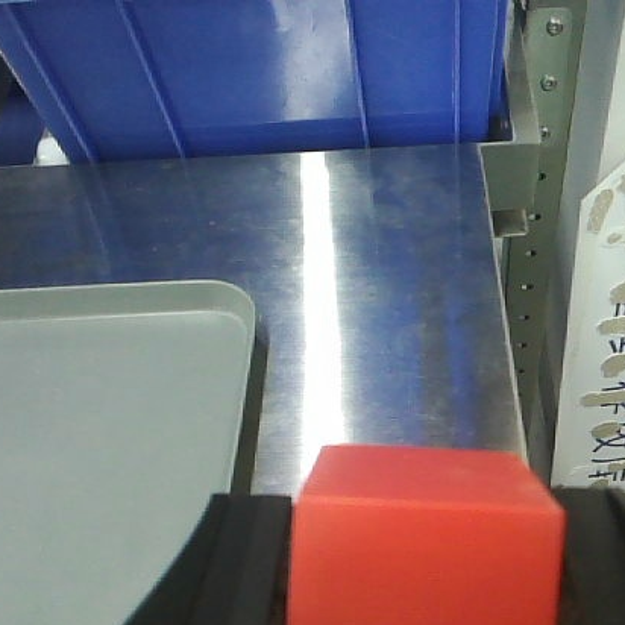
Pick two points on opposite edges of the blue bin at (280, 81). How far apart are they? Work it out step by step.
Actual size: about 31.0 cm
Endpoints: (20, 81), (498, 81)
Apparent size = 498 - 20 = 478 px
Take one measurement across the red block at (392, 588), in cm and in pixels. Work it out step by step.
Actual size: about 3.0 cm
Endpoints: (290, 584), (557, 596)
Apparent size = sqrt((557 - 290)^2 + (596 - 584)^2) = 267 px
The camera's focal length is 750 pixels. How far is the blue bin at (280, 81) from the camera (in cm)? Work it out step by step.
Depth = focal length * actual size / apparent size = 750 * 31.0 / 478 = 48.6 cm
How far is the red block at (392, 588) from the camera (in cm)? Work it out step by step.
Depth = focal length * actual size / apparent size = 750 * 3.0 / 267 = 8.4 cm
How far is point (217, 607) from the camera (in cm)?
8.2
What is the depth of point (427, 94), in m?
0.515
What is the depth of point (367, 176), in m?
0.511
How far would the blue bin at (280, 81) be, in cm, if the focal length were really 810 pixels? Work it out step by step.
Depth = focal length * actual size / apparent size = 810 * 31.0 / 478 = 52.5 cm
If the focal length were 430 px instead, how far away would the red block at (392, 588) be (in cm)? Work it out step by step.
Depth = focal length * actual size / apparent size = 430 * 3.0 / 267 = 4.8 cm
